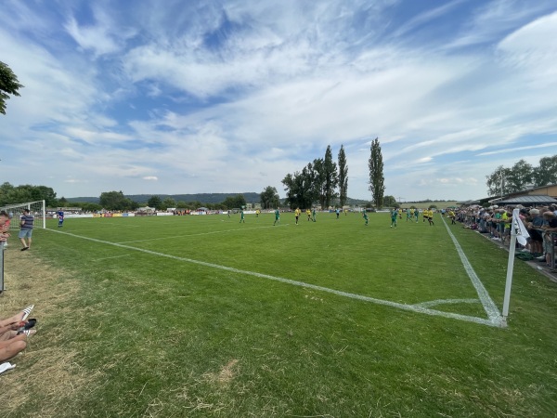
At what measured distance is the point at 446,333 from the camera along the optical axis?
4.11 metres

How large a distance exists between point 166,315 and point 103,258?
723 centimetres

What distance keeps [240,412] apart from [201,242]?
487 inches

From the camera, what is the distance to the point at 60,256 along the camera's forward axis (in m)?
10.5

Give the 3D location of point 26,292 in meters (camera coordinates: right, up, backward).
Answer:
(-6.50, -2.14, -6.28)

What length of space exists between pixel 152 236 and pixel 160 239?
6.45 feet

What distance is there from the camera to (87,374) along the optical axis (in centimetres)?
313

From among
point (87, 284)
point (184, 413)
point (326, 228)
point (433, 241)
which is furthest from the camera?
point (326, 228)

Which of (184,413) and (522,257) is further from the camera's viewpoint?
(522,257)

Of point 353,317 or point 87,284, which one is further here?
point 87,284

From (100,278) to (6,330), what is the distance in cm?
371

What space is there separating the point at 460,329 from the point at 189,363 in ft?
14.7

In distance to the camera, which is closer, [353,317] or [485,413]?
[485,413]

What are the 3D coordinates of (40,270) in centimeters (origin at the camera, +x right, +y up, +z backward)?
(-810, -210, -829)

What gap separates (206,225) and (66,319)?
23.5 meters

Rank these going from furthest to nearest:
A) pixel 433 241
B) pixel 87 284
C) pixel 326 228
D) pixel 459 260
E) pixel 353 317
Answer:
pixel 326 228, pixel 433 241, pixel 459 260, pixel 87 284, pixel 353 317

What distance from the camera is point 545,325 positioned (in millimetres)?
4426

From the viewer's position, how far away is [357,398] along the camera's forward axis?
2701 mm

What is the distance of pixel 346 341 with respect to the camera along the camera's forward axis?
3.84 m

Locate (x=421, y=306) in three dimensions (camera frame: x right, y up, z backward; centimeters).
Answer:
(304, -208, -516)

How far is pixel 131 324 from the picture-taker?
444cm

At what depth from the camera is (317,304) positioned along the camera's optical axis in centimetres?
532

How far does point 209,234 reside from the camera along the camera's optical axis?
18.5m
